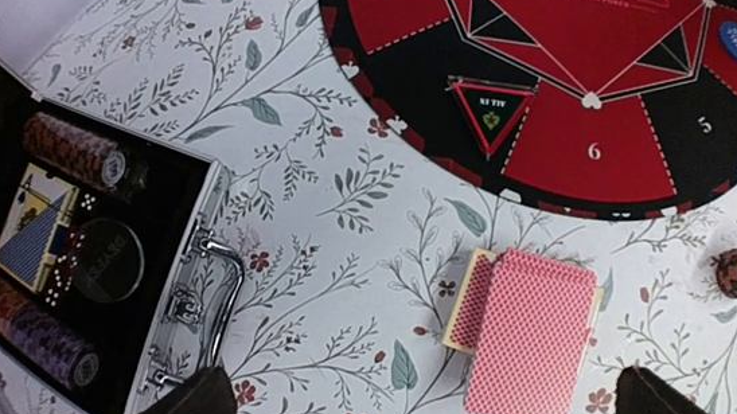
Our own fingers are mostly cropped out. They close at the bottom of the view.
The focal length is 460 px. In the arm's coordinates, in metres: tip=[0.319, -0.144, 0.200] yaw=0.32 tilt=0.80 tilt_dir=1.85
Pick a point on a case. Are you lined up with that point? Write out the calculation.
Case: at (93, 342)
Where the gripper would land, going straight down: (410, 354)
Error right in the picture ~ -0.228 m
Error up in the picture ~ -0.013 m, after correcting for the viewing angle (in raw pixels, the point is above the landing spot)
Picture right, in the arm's axes = (cos(yaw), sin(yaw)) = (cos(0.32), sin(0.32)) = (0.949, 0.315)
Picture up, in the arm's axes = (-sin(yaw), cos(yaw)) = (-0.315, 0.949)
Move = error right * picture right + error up * picture up = -0.228 * (0.949, 0.315) + (-0.013) * (-0.315, 0.949) = (-0.212, -0.084) m
Goal = tip + move = (0.319, -0.144) + (-0.212, -0.084) = (0.107, -0.228) m
Length of the move = sqrt((-0.212)**2 + (-0.084)**2) = 0.228 m
Lined up (within 0.02 m)? 0.228 >= 0.02, so no
